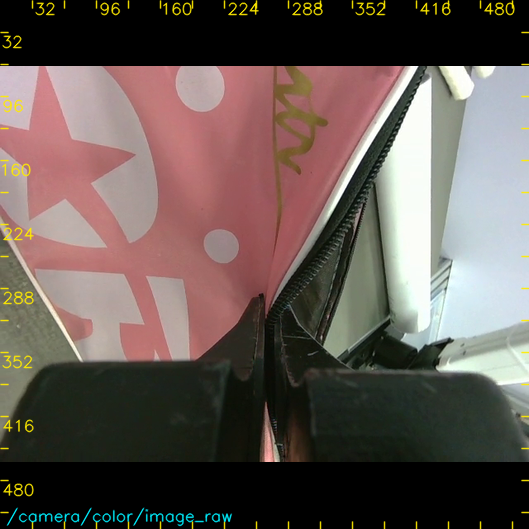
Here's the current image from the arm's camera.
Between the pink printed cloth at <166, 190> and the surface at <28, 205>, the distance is 0.079 m.
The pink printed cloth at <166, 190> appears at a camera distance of 0.209 m.
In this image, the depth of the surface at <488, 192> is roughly 0.624 m.
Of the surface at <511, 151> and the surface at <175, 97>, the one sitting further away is the surface at <511, 151>.
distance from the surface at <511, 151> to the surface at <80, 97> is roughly 0.677 m
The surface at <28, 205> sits 0.187 m from the camera.
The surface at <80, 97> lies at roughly 0.182 m from the camera.
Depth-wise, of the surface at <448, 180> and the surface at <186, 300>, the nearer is the surface at <186, 300>.
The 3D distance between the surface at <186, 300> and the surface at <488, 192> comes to 0.654 m.
